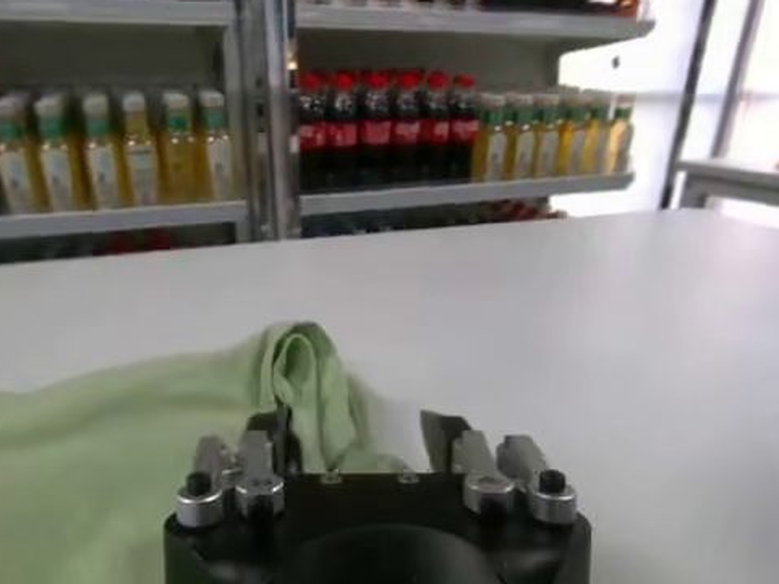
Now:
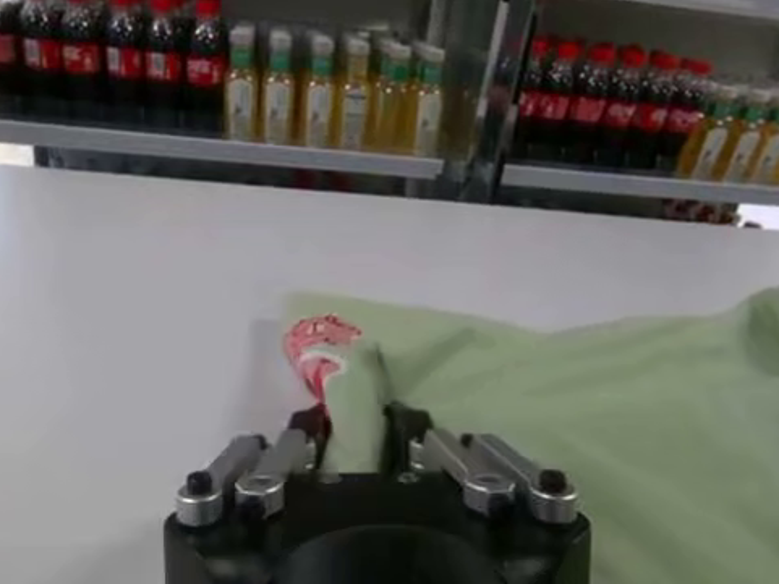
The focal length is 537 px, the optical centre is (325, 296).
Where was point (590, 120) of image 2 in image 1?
[380, 141]
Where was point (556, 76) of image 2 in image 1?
[338, 106]
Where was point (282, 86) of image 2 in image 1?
[59, 152]
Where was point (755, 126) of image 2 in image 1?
[529, 127]
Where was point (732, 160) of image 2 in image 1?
[517, 160]
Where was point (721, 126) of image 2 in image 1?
[499, 131]
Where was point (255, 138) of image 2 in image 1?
[41, 209]
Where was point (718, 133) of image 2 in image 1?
[498, 137]
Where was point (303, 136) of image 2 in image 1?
[94, 199]
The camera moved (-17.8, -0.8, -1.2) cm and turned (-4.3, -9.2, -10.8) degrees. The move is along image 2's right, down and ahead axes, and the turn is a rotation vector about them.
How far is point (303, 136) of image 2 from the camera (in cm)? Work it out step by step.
In image 1: (94, 199)
Lens distortion: small
Without the rotation = (94, 199) rotated by (4.3, 9.2, 10.8) degrees = (211, 130)
Parallax in x = 211 - 303 = -92 px
Pixels from centre = 211 - 325 = -114 px
Depth = (focal length × move right - pixels from centre × move ahead) / parallax = (537 × (-17.8) - (-114) × (-1.2)) / (-92) = (-9558.6 - 136.8) / (-92) = -9695.4 / (-92) = 105.4 cm
